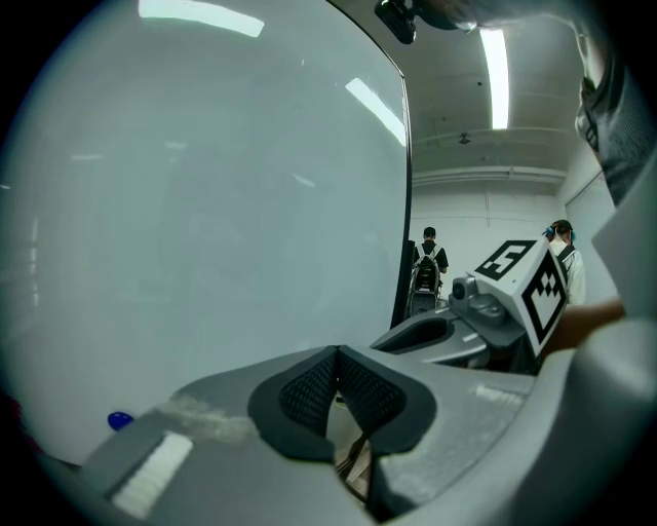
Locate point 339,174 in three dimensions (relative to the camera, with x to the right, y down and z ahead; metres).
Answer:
(0.011, -0.102, 0.162)

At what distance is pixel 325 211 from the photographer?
15.7 cm

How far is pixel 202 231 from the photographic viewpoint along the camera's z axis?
87 mm

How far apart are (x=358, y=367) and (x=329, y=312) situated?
104 millimetres

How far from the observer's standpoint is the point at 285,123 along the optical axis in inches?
4.39

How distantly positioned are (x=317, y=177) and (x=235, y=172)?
78 millimetres

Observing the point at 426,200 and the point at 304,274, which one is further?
the point at 426,200

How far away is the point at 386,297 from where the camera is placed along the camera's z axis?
0.839 ft

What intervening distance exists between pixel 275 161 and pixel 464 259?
265.3 cm

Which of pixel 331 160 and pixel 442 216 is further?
pixel 442 216

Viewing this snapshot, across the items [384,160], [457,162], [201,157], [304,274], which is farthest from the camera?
[457,162]

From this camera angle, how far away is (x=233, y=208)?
0.099 m

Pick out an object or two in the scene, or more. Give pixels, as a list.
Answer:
- white wall [493, 217]

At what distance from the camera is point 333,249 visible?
170mm

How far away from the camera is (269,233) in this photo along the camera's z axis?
0.121m

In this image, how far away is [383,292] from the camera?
0.248m

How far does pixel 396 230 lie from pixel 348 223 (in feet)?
0.395

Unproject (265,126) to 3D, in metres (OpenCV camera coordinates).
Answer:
(-0.055, -0.116, 0.101)
